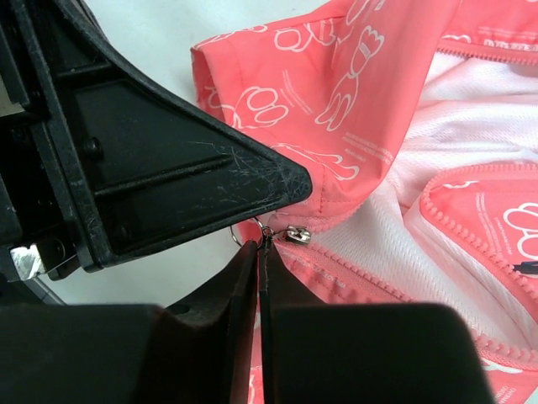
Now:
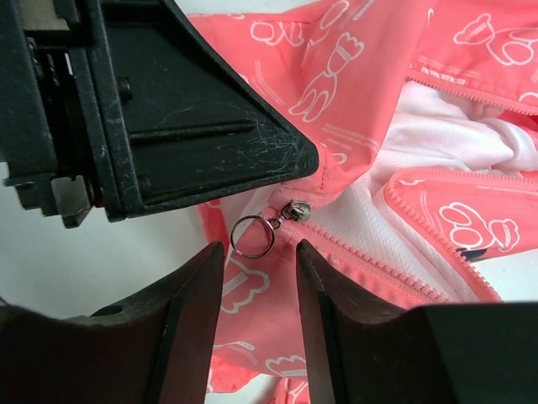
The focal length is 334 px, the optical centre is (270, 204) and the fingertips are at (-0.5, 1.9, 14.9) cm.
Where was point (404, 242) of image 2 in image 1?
[437, 262]
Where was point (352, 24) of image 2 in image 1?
[374, 16]
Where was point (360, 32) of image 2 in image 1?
[380, 24]
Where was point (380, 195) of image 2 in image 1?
[415, 206]
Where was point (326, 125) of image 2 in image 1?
[346, 134]
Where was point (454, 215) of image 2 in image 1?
[525, 219]
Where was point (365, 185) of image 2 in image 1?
[390, 197]
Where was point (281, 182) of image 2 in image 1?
[273, 210]
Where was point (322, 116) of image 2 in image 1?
[343, 123]
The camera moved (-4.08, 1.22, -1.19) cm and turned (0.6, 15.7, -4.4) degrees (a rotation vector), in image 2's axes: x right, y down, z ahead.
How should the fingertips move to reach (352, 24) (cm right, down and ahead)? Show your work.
Match in image 1: (374, 16)
Lens distortion: small
With the camera's turn undone = (374, 16) rotated by (-0.6, -15.7, 4.4) degrees = (292, 34)
Parallax in x = 292 − 352 = -60 px
Pixels from centre = 292 − 270 = 22 px
Depth = (focal length × move right − pixels from centre × move ahead) ÷ parallax = (334 × (-4.08) − 22 × (-1.19)) ÷ (-60) = (-1362.72 − (-26.18)) ÷ (-60) = -1336.54 ÷ (-60) = 22.3 cm
Right of the camera = (x − centre x) × depth ÷ focal length = (352 − 270) × 22.3 ÷ 334 = 5.5 cm
Down from the camera = (y − centre y) × depth ÷ focal length = (24 − 204) × 22.3 ÷ 334 = -12.0 cm
Offset = (right, down, depth) − fingertips = (5.5, -12.0, 22.3) − (-0.5, 1.9, 14.9) = (6.0, -13.9, 7.4) cm
Between the fingers? no
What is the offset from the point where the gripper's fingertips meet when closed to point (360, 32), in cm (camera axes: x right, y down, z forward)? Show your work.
Match in image 1: (380, 24)
Lens distortion: small
With the camera's turn undone = (380, 24) rotated by (-0.6, -15.7, 4.4) degrees = (297, 43)
Parallax in x = 297 − 360 = -63 px
Pixels from centre = 297 − 270 = 27 px
Depth = (focal length × move right − pixels from centre × move ahead) ÷ parallax = (334 × (-4.08) − 27 × (-1.19)) ÷ (-63) = (-1362.72 − (-32.13)) ÷ (-63) = -1330.59 ÷ (-63) = 21.1 cm
Right of the camera = (x − centre x) × depth ÷ focal length = (360 − 270) × 21.1 ÷ 334 = 5.7 cm
Down from the camera = (y − centre y) × depth ÷ focal length = (32 − 204) × 21.1 ÷ 334 = -10.9 cm
Offset = (right, down, depth) − fingertips = (5.7, -10.9, 21.1) − (-0.5, 1.9, 14.9) = (6.2, -12.8, 6.2) cm
Between the fingers? no
